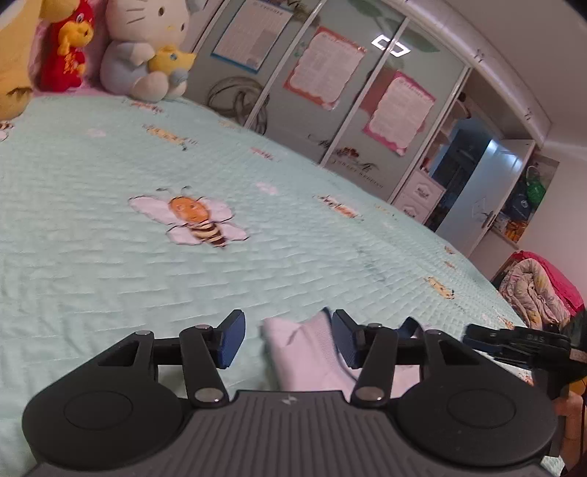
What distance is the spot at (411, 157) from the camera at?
~2.07 m
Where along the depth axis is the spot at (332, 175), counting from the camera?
~1.14 m
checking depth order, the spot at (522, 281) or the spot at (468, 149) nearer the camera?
the spot at (522, 281)
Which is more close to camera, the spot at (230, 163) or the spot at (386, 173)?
the spot at (230, 163)
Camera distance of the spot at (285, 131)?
~2.02 m
